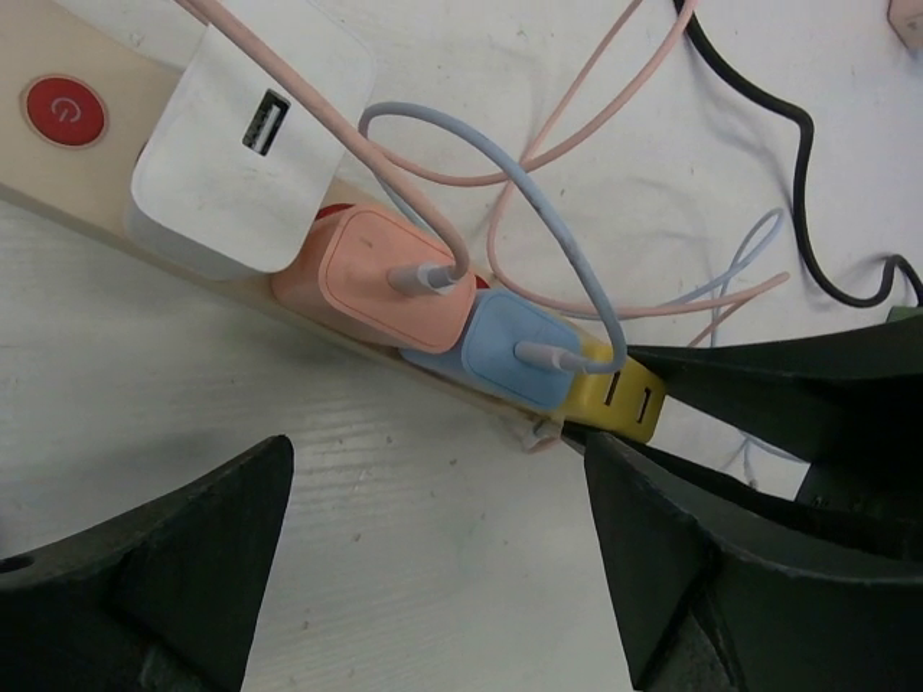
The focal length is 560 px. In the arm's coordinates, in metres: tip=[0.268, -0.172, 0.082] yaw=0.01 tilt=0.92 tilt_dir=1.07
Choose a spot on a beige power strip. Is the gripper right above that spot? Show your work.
Beige power strip: pixel (75, 186)
Spot straight below the gripper: (338, 402)
Error right in the image ≈ -0.078 m
Error up in the image ≈ 0.065 m
Image right, in the arm's axes = (cos(yaw), sin(yaw)) = (cos(0.01), sin(0.01)) = (1.000, 0.010)
Image up, in the arm's axes = (-sin(yaw), cos(yaw)) = (-0.010, 1.000)
Move = error right * image right + error up * image up = -0.078 * (1.000, 0.010) + 0.065 * (-0.010, 1.000) = (-0.079, 0.064) m
Goal = tip + move = (0.268, -0.172) + (-0.079, 0.064) = (0.189, -0.108) m
Distance to move = sqrt((-0.079)^2 + 0.064^2) = 0.102 m
Lined up (within 0.02 m)? 0.102 >= 0.02, so no
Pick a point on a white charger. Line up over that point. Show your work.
White charger: pixel (235, 169)
Spot straight below the gripper: (338, 402)
Error right in the image ≈ -0.051 m
Error up in the image ≈ 0.062 m
Image right, in the arm's axes = (cos(yaw), sin(yaw)) = (cos(0.01), sin(0.01)) = (1.000, 0.010)
Image up, in the arm's axes = (-sin(yaw), cos(yaw)) = (-0.010, 1.000)
Move = error right * image right + error up * image up = -0.051 * (1.000, 0.010) + 0.062 * (-0.010, 1.000) = (-0.052, 0.061) m
Goal = tip + move = (0.268, -0.172) + (-0.052, 0.061) = (0.216, -0.111) m
Distance to move = sqrt((-0.052)^2 + 0.061^2) = 0.080 m
Already lined up (within 0.02 m)? 0.080 >= 0.02, so no
